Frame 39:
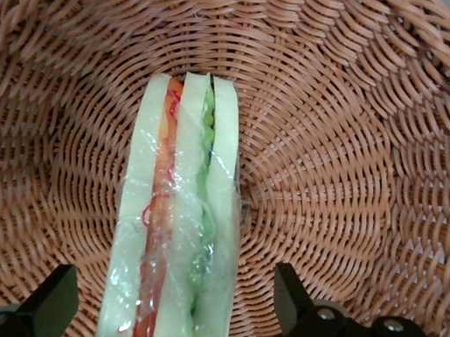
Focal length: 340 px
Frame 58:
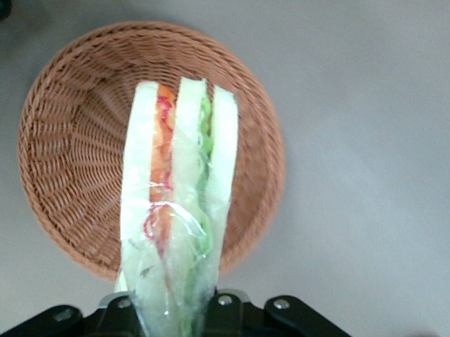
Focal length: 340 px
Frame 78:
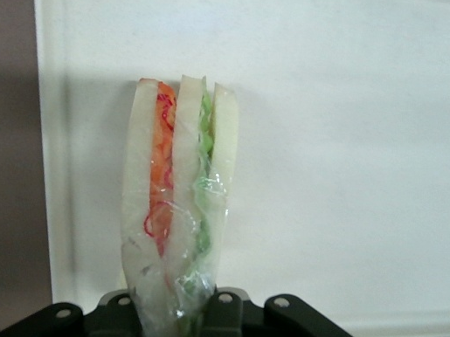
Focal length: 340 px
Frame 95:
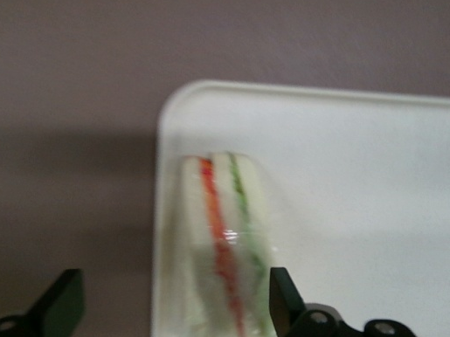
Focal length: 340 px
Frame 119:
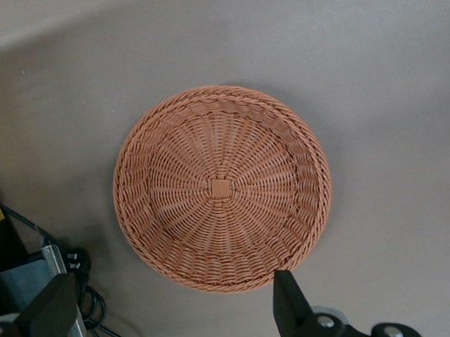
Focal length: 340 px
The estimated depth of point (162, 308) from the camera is 56.4 cm.
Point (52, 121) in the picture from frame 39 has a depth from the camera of 20.6 cm.
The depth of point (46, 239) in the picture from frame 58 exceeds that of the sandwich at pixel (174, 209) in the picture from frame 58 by 32.6 cm.
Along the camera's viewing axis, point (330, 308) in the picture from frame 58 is 43.5 cm out.
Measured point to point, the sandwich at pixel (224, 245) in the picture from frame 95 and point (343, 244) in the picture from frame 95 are 11.5 cm apart.
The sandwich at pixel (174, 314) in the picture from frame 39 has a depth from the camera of 11.7 cm.
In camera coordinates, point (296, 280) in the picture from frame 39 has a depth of 13.4 cm.
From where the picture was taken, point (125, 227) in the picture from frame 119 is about 46.8 cm away.
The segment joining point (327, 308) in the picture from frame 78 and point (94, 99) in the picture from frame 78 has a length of 23.7 cm.
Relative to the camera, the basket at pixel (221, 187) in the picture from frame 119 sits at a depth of 49.8 cm.
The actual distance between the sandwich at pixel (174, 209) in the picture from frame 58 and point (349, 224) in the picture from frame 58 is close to 33.7 cm.
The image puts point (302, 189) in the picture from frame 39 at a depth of 20.2 cm.
